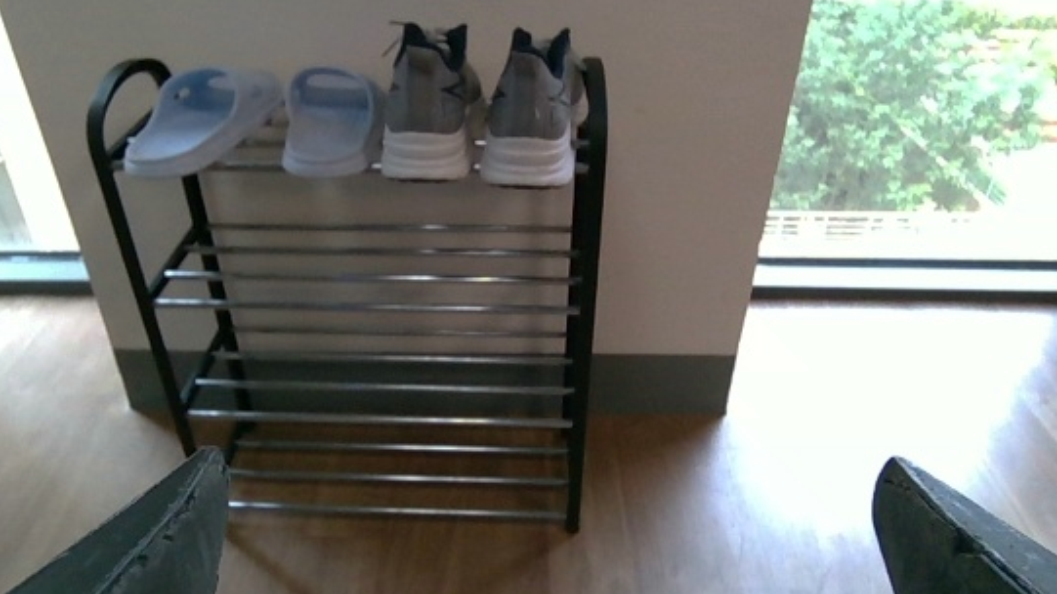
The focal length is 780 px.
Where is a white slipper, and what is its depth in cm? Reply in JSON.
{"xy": [208, 108], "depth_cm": 74.2}
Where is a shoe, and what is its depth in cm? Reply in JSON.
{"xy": [538, 106], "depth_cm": 68.6}
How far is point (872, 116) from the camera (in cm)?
125.6
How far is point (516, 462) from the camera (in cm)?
113.4
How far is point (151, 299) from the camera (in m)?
0.89
